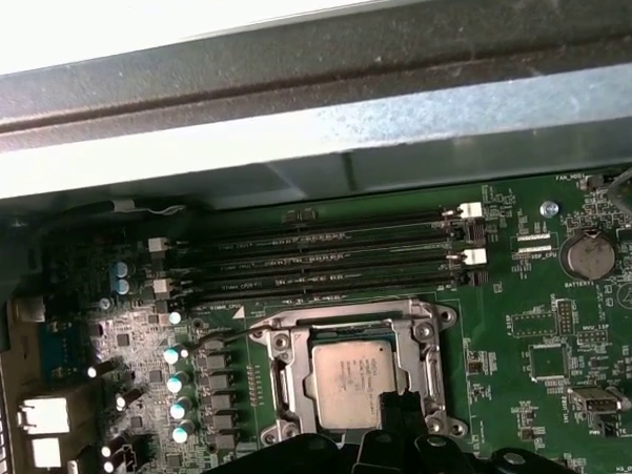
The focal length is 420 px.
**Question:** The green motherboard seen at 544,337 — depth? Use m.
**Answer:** 0.196 meters.

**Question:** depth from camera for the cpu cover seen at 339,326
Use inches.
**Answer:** I'd say 8.1 inches.

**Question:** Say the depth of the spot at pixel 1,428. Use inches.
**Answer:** 7.3 inches from the camera.

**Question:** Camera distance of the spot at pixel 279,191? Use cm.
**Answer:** It's 19.7 centimeters away.

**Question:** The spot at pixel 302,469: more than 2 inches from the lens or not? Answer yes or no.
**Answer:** yes

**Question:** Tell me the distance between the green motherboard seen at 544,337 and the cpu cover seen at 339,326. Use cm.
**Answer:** They're about 9.7 centimeters apart.

